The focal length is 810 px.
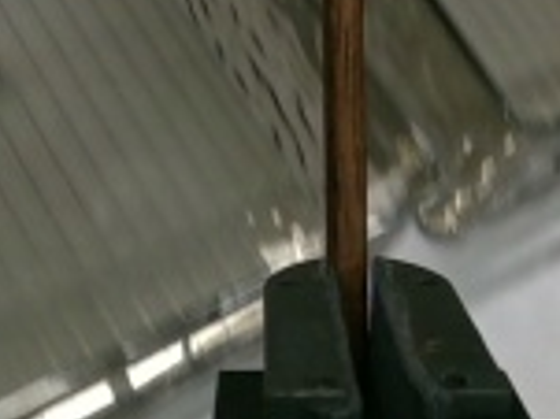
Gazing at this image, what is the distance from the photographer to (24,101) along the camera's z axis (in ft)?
0.917

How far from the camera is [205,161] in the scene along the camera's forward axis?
0.915 ft

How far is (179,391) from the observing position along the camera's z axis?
0.238 m

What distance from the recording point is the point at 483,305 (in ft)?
0.895

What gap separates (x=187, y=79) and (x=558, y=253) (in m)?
0.146

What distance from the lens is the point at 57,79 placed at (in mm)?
285

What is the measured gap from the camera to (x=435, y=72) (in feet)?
0.774

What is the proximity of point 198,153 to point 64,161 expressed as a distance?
0.045m

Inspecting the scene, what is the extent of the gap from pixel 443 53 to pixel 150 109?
10.7 centimetres

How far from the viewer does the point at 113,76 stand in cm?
28.9

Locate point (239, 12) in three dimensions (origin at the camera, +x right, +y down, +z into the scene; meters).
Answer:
(-0.013, -0.063, 0.264)

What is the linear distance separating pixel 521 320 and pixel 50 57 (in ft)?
0.617

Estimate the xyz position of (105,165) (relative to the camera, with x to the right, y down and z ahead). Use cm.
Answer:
(-5.8, -1.5, 27.3)

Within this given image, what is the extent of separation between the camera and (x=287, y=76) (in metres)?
0.253

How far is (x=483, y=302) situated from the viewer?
0.898 feet

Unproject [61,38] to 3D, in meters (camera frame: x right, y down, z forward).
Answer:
(-0.078, -0.060, 0.293)
